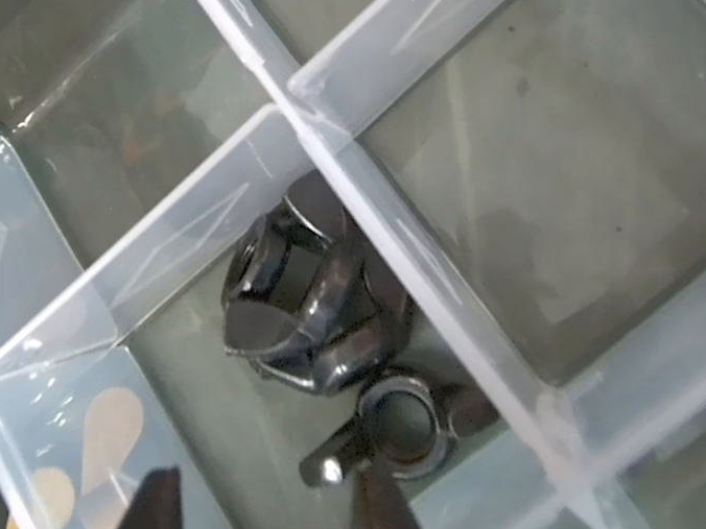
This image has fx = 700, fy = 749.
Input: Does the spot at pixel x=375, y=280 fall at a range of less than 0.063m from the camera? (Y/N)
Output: N
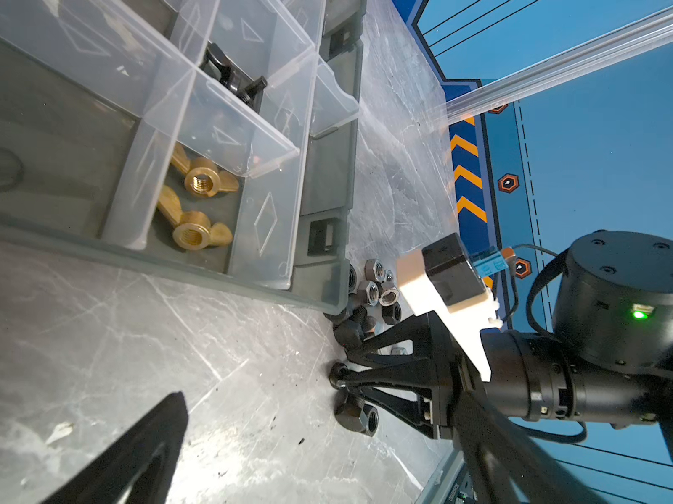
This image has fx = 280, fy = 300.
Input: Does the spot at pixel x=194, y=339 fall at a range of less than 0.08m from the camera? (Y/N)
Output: N
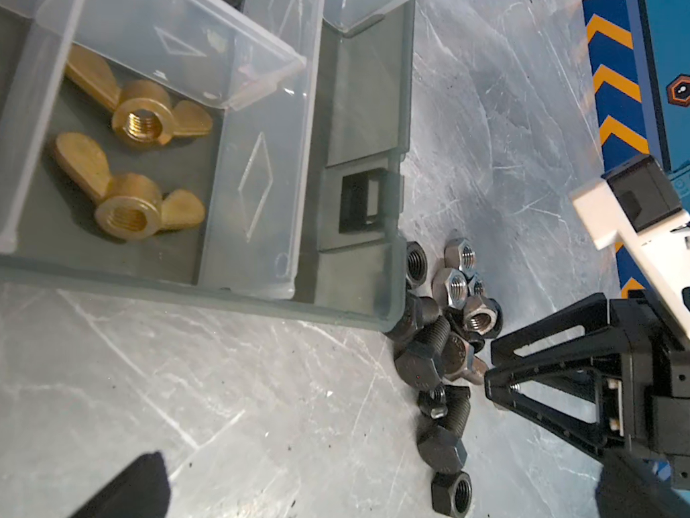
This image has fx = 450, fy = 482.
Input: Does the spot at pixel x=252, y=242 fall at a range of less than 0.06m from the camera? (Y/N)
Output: N
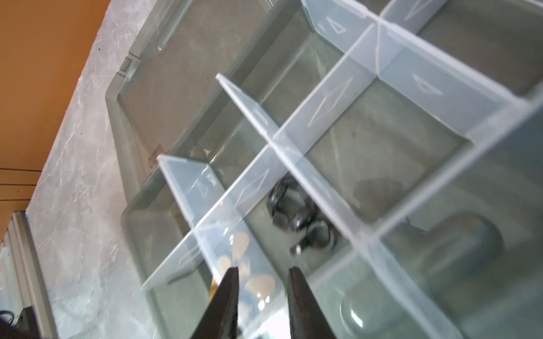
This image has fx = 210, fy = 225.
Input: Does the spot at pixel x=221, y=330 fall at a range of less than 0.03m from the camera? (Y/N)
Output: N
